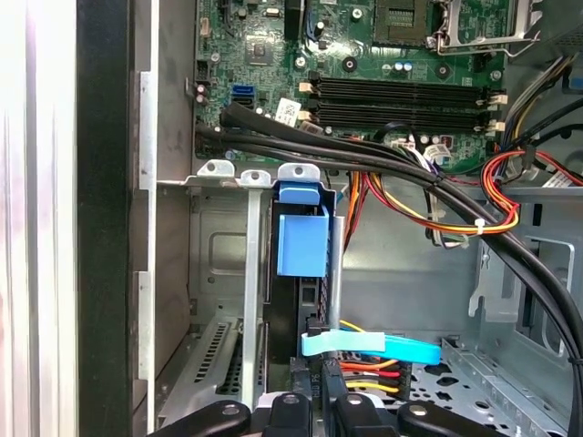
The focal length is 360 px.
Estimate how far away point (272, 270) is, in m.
0.16
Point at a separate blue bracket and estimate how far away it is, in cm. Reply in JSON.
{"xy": [395, 348], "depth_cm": 15.6}
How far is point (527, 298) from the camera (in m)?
0.31
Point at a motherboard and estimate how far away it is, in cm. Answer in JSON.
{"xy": [352, 66], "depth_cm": 28.2}
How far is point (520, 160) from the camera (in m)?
0.29
